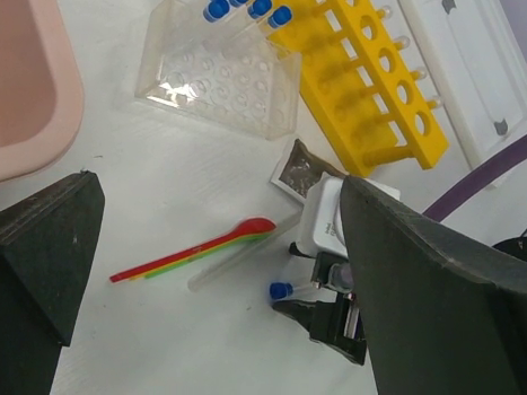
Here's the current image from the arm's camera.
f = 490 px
**Pushing the yellow holed rack at (356,119) rightward: does that bring it nearer the image centre?**
no

**To get the yellow holed rack at (356,119) more centred, should the arm rotate the camera a bit left?**
no

